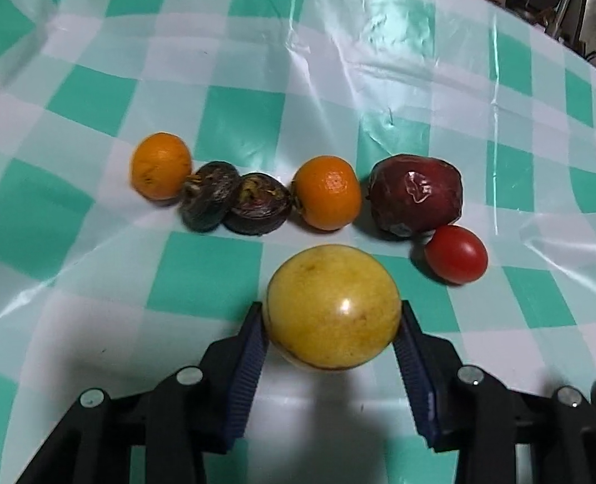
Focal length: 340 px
<question>Is the bench @ (56, 95) at less than 27 centimetres from the camera? Write 1 for yes and 0 for no.</question>
<answer>1</answer>
<question>From the bench @ (56, 95), how far is the surface at (371, 374)?</question>
<answer>It's about 25.4 centimetres.</answer>
<question>Which of these is closer to the viewer: the surface at (475, 408) or the surface at (351, 120)?</question>
<answer>Looks like the surface at (475, 408).</answer>
<question>Does the surface at (431, 430) lie farther from the camera than the surface at (118, 314)? Write 1 for yes and 0 for no.</question>
<answer>0</answer>
<question>the surface at (271, 310) further from lens than the surface at (371, 374)
Write 1 for yes and 0 for no.</question>
<answer>0</answer>
